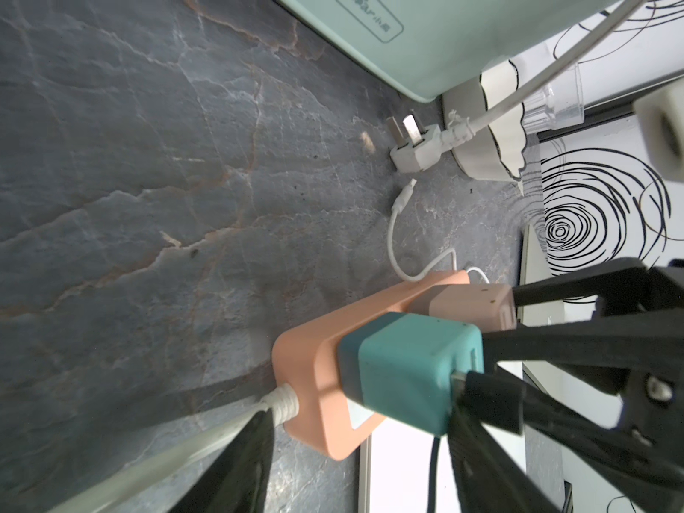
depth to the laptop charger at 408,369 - 94 millimeters
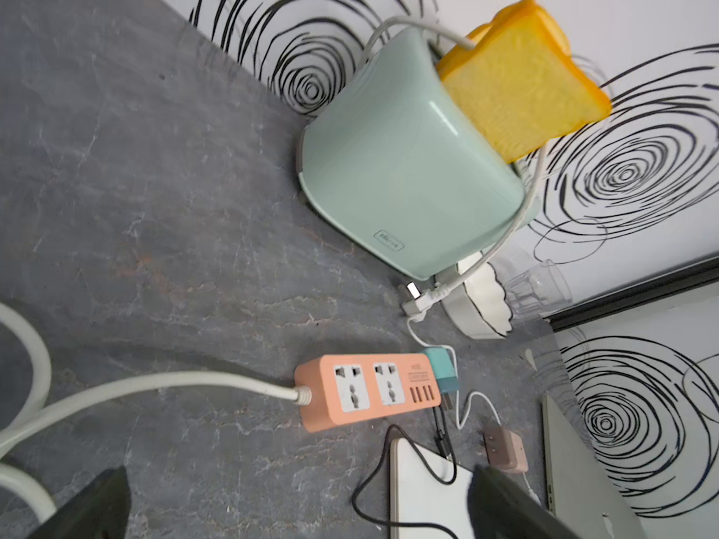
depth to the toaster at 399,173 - 348 millimeters
